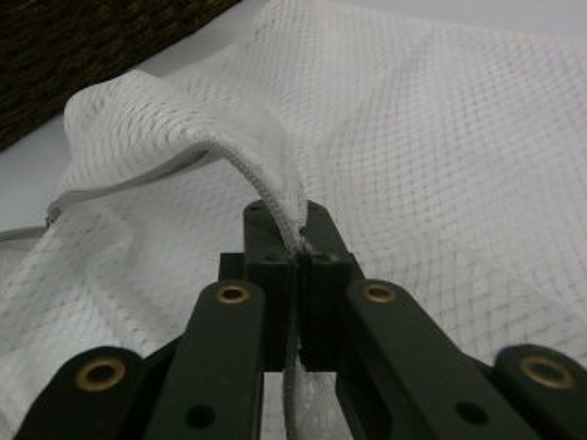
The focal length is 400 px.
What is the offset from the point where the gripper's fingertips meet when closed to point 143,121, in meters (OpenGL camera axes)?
(-0.050, 0.040, -0.020)

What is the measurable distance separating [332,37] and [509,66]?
11.7 cm

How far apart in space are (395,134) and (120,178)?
0.145 meters

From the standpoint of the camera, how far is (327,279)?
0.081 metres

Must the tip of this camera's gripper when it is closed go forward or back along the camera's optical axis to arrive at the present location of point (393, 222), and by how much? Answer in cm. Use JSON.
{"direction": "forward", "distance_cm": 7.3}

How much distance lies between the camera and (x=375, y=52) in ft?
0.909

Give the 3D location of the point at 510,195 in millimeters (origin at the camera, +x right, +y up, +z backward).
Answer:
(99, 11, -190)

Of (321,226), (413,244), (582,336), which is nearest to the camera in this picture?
(321,226)

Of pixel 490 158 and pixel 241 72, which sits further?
pixel 241 72

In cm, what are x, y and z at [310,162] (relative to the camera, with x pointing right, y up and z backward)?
(0.9, 3.1, -21.6)

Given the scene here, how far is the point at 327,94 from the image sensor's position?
25.4 centimetres

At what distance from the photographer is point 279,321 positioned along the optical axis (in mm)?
83

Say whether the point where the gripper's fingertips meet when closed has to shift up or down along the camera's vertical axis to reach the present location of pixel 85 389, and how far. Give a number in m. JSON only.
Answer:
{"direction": "down", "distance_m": 0.017}

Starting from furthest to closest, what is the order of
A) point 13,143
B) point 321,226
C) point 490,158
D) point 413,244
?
point 13,143 → point 490,158 → point 413,244 → point 321,226

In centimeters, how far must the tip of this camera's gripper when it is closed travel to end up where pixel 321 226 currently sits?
1.7

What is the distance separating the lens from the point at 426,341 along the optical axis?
0.206ft

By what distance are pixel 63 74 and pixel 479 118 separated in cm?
26.6

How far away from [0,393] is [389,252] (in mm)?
169

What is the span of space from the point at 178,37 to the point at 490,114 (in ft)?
0.789

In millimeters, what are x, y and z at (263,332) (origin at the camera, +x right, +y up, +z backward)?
(-5, -19, -66)

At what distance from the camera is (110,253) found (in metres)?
0.186

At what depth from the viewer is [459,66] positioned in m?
0.256

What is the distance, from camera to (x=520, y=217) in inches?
7.16

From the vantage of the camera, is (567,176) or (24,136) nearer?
(567,176)

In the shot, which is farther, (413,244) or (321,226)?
(413,244)

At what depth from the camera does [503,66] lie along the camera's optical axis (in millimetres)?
251

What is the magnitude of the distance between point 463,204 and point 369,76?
11.5 centimetres
